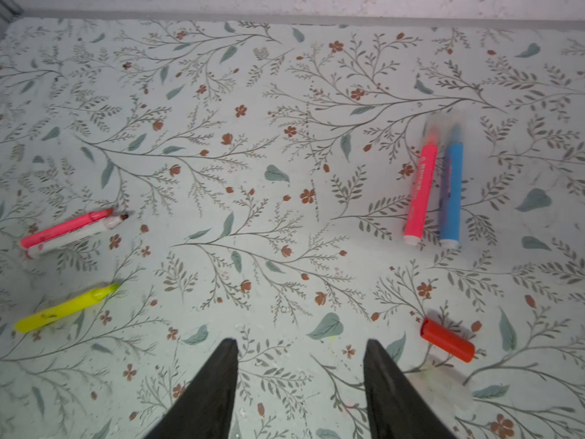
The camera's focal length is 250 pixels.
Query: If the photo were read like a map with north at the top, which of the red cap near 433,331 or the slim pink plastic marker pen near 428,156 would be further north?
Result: the slim pink plastic marker pen
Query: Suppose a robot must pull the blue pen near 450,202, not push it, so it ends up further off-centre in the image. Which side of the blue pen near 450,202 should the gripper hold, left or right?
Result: right
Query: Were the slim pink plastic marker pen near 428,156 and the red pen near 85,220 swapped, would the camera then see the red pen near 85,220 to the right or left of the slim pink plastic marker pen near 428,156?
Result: right
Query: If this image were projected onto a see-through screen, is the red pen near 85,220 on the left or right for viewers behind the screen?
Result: right
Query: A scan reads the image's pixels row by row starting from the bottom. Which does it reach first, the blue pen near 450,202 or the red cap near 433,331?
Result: the red cap
